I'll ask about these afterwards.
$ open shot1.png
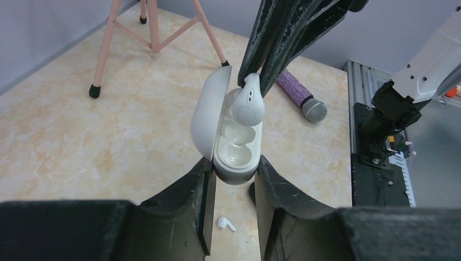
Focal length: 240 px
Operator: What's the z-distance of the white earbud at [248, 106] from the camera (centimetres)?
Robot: I'd say 11.6 centimetres.
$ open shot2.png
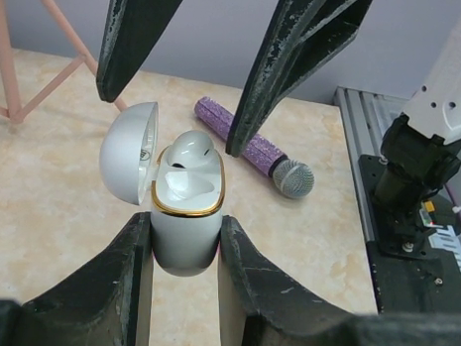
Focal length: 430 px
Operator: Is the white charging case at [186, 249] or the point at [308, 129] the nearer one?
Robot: It's the white charging case at [186, 249].
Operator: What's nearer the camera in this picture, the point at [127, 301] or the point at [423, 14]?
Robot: The point at [127, 301], I think.
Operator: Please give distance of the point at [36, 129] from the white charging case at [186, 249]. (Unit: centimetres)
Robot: My estimate is 59.1 centimetres.
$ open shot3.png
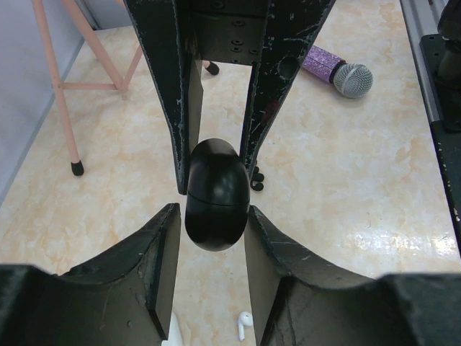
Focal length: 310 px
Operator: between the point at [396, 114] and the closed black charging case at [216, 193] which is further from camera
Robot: I think the point at [396, 114].
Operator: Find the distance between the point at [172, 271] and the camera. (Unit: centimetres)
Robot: Its depth is about 12.0 centimetres.
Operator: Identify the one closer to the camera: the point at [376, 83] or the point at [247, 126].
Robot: That's the point at [247, 126].
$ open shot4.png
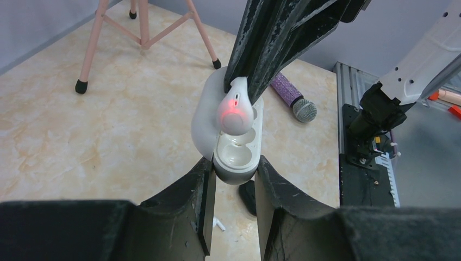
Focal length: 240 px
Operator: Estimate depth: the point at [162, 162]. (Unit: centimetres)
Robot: Roughly 42.0 centimetres.
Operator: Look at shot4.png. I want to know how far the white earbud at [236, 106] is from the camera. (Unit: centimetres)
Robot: That's 9.8 centimetres.
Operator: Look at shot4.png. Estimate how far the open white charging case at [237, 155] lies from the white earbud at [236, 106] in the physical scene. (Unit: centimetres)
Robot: roughly 3.1 centimetres
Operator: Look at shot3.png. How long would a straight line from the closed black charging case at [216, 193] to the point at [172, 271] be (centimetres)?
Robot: Around 3.7 centimetres, point to point.
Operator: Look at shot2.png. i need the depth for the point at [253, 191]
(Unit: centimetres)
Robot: Its depth is about 61.9 centimetres.
